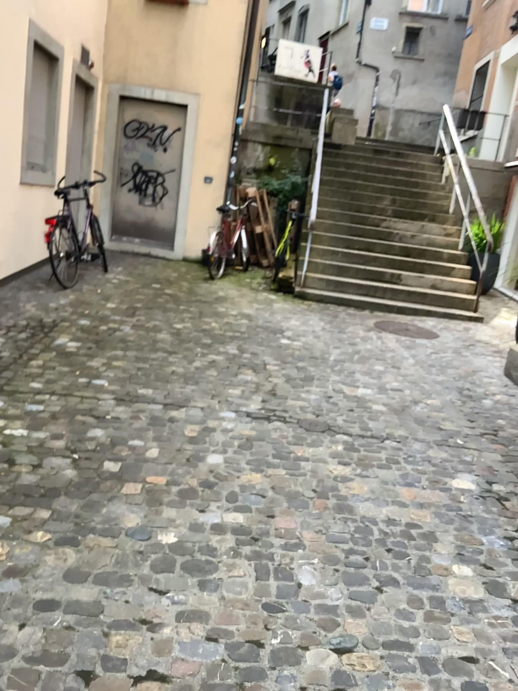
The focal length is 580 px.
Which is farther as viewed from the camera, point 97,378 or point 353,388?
point 353,388

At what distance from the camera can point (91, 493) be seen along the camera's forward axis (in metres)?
2.58

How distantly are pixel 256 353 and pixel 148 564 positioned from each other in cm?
261

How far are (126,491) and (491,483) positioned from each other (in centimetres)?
189

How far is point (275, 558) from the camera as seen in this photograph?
232 cm

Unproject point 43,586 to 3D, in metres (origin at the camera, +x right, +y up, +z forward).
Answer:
(-0.76, -0.87, 2.05)

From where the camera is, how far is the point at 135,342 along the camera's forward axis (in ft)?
14.8

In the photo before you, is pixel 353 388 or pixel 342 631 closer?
pixel 342 631

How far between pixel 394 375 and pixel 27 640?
133 inches

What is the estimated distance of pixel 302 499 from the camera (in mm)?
2752

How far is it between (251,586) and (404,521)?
87cm

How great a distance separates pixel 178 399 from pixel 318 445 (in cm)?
94

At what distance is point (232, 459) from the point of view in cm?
304

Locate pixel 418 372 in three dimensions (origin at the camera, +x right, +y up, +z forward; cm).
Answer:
(131, -28, 475)

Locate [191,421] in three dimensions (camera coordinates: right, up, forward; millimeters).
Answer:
(-388, -485, 3385)

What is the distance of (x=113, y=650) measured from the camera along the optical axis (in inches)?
71.6

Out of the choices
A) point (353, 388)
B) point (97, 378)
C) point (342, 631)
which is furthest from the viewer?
point (353, 388)

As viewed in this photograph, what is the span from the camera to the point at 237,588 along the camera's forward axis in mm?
2139

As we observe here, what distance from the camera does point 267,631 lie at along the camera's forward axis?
1.97 m

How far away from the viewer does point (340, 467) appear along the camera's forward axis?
308cm

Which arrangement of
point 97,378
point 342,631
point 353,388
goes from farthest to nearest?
point 353,388, point 97,378, point 342,631

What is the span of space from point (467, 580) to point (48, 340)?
3.30 m

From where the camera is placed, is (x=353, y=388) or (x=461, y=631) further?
(x=353, y=388)
